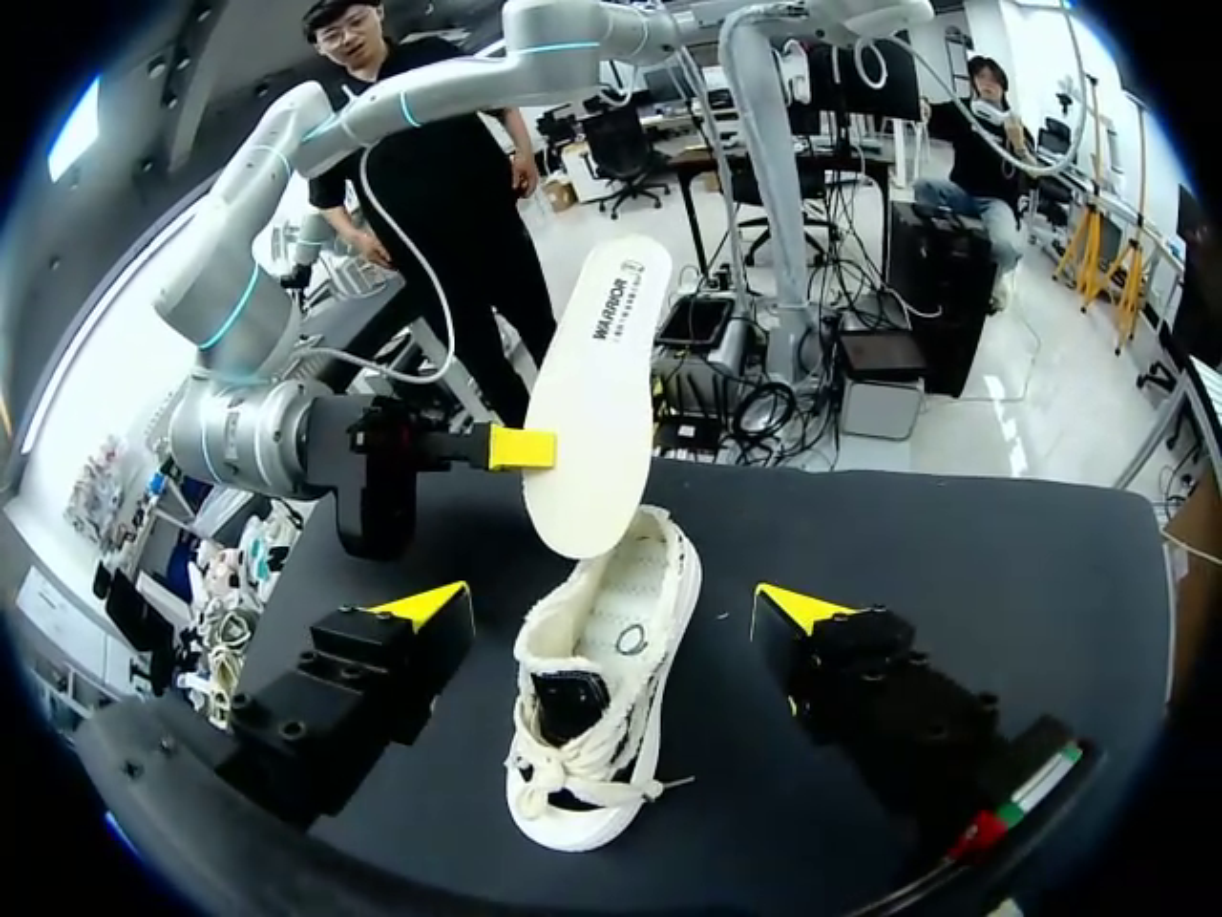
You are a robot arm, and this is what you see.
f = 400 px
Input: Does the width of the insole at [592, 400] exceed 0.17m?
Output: no
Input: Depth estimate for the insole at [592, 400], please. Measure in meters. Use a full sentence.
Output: The insole at [592, 400] appears at a camera distance of 0.247m.
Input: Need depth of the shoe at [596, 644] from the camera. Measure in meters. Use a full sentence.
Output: Relative to the camera, the shoe at [596, 644] sits at a depth of 0.280m.
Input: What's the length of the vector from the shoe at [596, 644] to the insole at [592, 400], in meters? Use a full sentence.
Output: The straight-line distance between the shoe at [596, 644] and the insole at [592, 400] is 0.181m.
